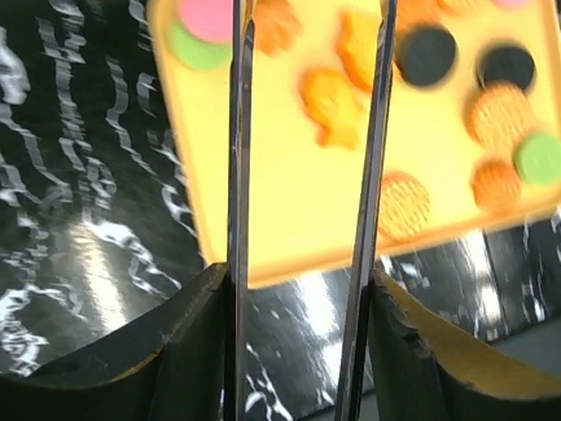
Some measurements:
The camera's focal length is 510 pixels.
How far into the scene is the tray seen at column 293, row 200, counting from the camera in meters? 0.368m
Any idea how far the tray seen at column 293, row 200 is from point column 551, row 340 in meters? 0.253m
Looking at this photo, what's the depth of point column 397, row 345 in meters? 0.101m
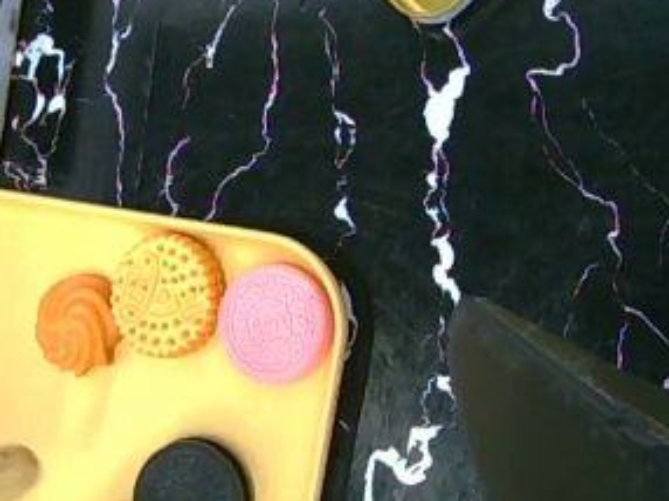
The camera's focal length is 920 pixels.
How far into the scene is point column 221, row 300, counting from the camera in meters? 0.351m
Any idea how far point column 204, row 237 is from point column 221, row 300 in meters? 0.027m
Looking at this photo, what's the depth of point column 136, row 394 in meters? 0.365m
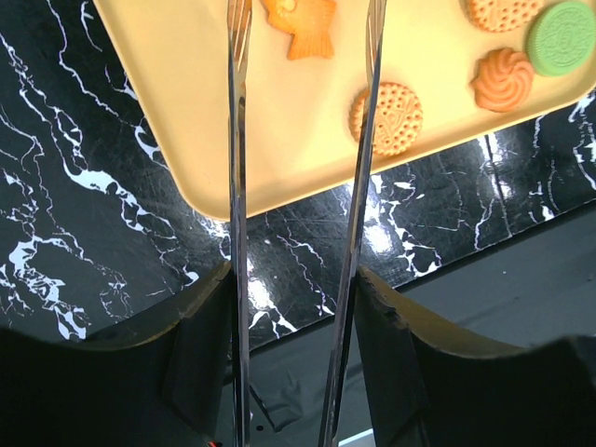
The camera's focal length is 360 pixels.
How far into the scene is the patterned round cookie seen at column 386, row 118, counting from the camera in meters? 0.241m
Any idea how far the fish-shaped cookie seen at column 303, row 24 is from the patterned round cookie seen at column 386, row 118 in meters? 0.079m
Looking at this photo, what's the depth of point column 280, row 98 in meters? 0.243m
